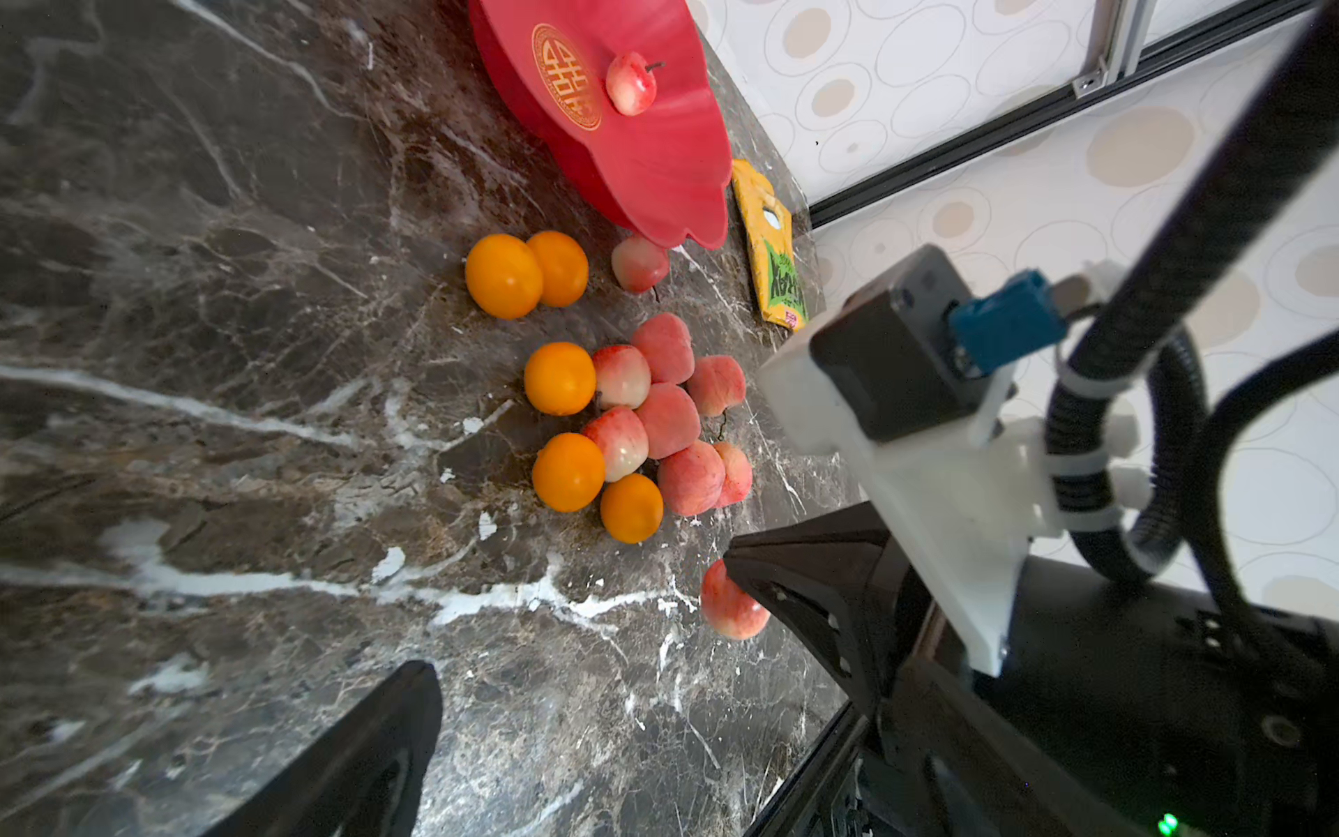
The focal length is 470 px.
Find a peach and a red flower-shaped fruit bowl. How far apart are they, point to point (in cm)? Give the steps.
Peach: pixel (690, 478), depth ≈ 27.0 cm
Red flower-shaped fruit bowl: pixel (648, 167), depth ≈ 34.9 cm
Offset in the image plane ≈ 20.9 cm
Depth offset = 34.9 − 27.0 = 7.9 cm
Distance = √(offset in the image plane² + depth offset²) = √(20.9² + 7.9²) = 22.3 cm
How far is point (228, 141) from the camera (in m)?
0.145
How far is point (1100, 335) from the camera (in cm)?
8.5
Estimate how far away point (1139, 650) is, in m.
0.108
